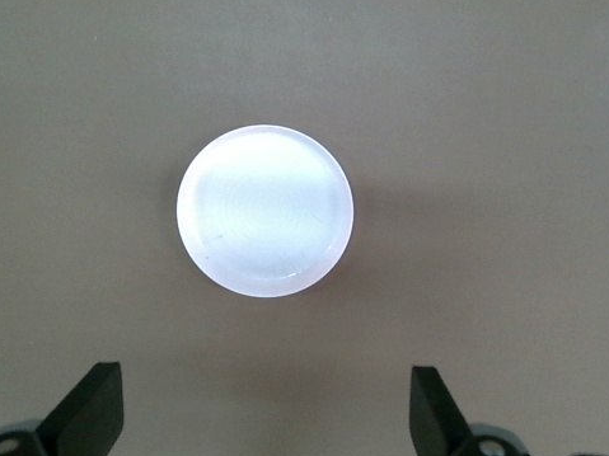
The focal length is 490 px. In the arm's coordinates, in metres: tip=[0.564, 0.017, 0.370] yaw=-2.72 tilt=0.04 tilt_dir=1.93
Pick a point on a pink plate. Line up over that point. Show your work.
Pink plate: at (265, 210)
Where the gripper would land: (290, 200)
Gap right in the image ≈ -0.027 m
Gap up in the image ≈ -0.010 m
Image right, in the arm's axes = (cos(yaw), sin(yaw)) = (cos(-2.72), sin(-2.72)) = (-0.912, -0.409)
Image up, in the arm's axes = (-sin(yaw), cos(yaw)) = (0.409, -0.912)
Move = gap right * image right + gap up * image up = -0.027 * (-0.912, -0.409) + (-0.010) * (0.409, -0.912) = (0.021, 0.020) m
Target = tip + move = (0.564, 0.017) + (0.021, 0.020) = (0.585, 0.037) m
Length of the move = sqrt(0.021^2 + 0.020^2) = 0.029 m
Lined up already (within 0.02 m)? 0.029 >= 0.02, so no
